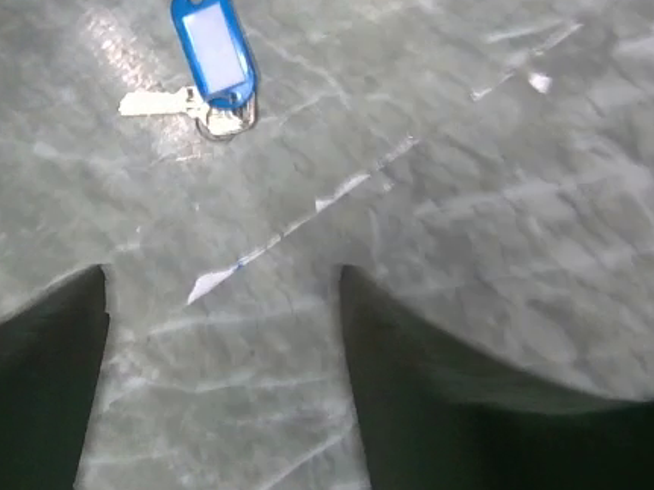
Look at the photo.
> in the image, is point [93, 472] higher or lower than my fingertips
lower
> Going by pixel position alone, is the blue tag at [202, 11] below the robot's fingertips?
no
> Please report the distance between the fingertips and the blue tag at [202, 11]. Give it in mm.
110
